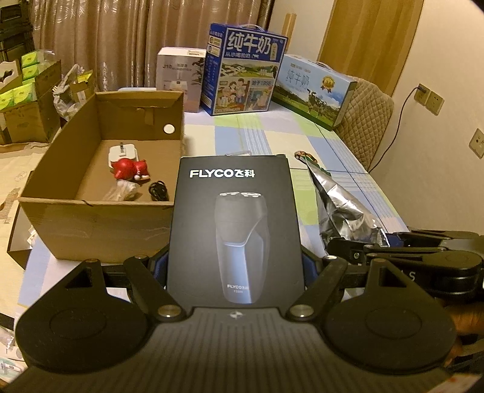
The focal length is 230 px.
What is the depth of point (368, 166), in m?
1.108
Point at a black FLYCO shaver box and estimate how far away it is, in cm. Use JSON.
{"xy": [236, 243], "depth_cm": 12.0}
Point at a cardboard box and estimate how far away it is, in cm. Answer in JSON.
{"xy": [244, 57], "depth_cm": 56.4}
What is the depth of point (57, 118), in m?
0.958
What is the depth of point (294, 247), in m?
0.119
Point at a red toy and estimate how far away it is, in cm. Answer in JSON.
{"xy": [128, 169], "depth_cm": 38.1}
